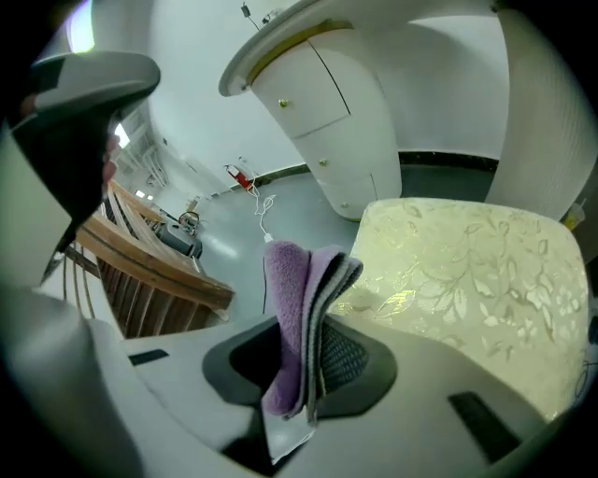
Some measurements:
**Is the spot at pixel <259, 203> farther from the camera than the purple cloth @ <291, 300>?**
Yep.

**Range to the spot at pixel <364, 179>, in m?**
The z-distance from the camera to the spot at pixel <364, 179> is 0.459m.

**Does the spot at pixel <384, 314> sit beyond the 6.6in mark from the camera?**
Nope.

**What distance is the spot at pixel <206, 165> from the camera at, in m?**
The depth of the spot at pixel <206, 165> is 2.156m.

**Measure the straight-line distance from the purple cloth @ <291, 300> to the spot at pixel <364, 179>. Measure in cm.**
As the crow flies, the purple cloth @ <291, 300> to the spot at pixel <364, 179> is 51.7cm.

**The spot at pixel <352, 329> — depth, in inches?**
From the viewpoint of this photo, the spot at pixel <352, 329> is 2.9in away.

